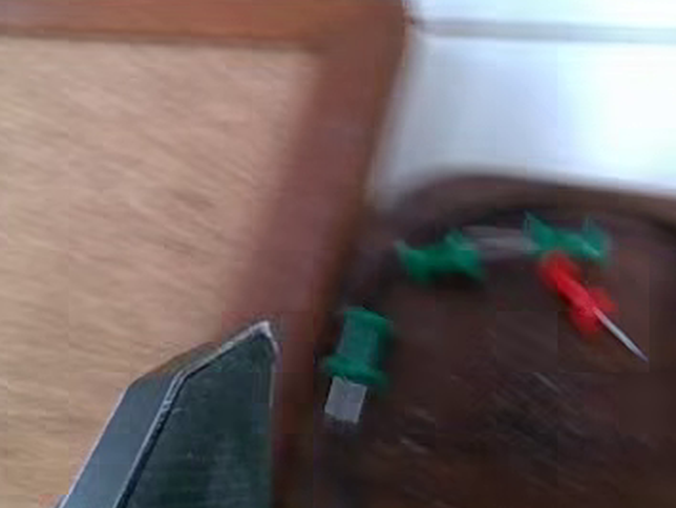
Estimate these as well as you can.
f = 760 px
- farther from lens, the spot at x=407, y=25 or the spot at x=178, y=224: spot at x=407, y=25
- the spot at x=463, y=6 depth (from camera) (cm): 20.7
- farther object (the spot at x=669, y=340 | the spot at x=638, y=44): spot at x=638, y=44
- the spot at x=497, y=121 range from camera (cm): 18.3
